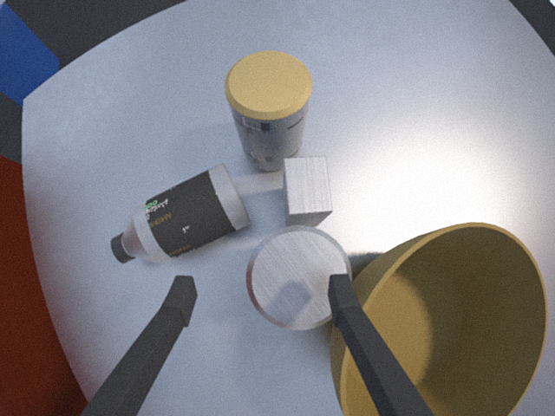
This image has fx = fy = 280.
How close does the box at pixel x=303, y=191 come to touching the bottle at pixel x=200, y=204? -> 3.3 cm
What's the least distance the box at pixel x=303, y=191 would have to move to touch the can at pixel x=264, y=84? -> 2.0 cm
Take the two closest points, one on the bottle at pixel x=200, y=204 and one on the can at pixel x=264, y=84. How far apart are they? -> 2.5 cm
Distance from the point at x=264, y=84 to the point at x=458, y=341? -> 33.9 cm
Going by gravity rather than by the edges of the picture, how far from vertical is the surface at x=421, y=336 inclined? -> 90°
